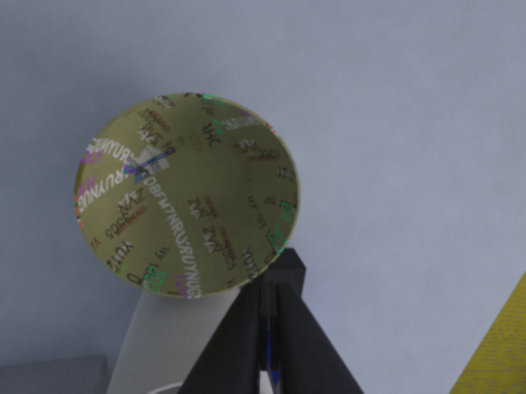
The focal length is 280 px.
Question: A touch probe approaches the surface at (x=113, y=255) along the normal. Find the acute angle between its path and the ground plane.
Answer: 7°.

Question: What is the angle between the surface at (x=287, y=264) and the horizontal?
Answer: 88°.

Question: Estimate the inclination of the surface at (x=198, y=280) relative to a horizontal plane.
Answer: 79°.

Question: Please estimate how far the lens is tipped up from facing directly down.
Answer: 24°.

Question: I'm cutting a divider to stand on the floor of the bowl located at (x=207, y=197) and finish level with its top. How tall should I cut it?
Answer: 4.8cm.

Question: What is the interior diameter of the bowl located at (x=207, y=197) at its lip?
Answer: 10.5cm.

